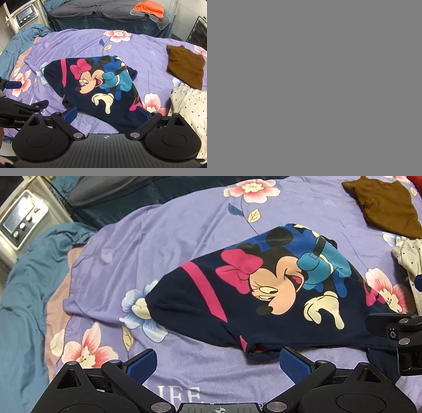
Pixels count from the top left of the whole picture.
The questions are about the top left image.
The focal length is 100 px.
**From the camera, how far is the spot at pixel (57, 26) (inches)? Just the number.**
42

**For the log: distance between the spot at pixel (59, 29) and the spot at pixel (40, 16) (inches)? Just the number.**
21

**From the camera, how far is the spot at pixel (103, 73) (inches)? Just the number.**
12

**How long would a straight line from the spot at pixel (103, 73) to the spot at pixel (57, 26) be (inches)? Just the number.**
50

**Camera distance of the spot at pixel (59, 29) (inches)? Just the number.**
43

**Please compare the spot at pixel (24, 72) and the spot at pixel (127, 106) and say which is nearer to the camera.**
spot at pixel (127, 106)

**Which is nearer to us in this shot, the spot at pixel (40, 16) or the spot at pixel (109, 128)?**
spot at pixel (109, 128)

**Tell me the distance between the spot at pixel (109, 128) and the spot at pixel (127, 106). (in inches) Just the number.**
3

